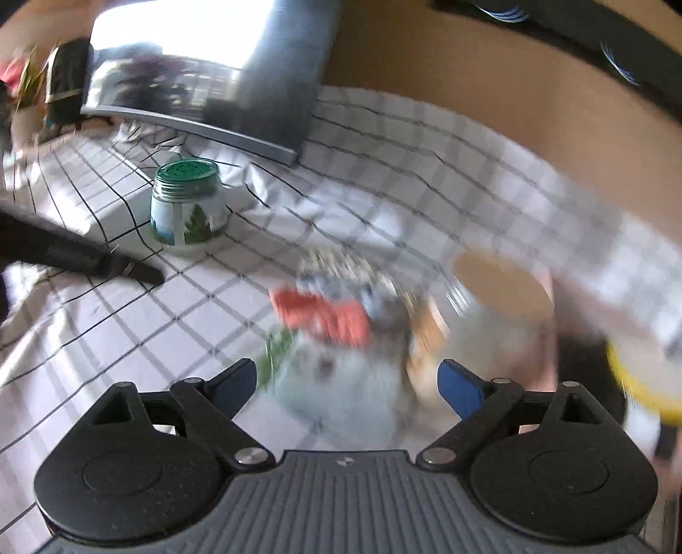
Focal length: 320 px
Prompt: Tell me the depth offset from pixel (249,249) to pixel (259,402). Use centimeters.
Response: I'd say -12.2 cm.

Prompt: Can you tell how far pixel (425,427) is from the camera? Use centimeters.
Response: That's 20.2 cm.

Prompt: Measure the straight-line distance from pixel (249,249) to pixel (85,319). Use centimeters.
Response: About 17.9 cm, straight-line.

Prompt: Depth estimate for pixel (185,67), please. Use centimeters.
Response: Roughly 31.2 cm from the viewpoint.

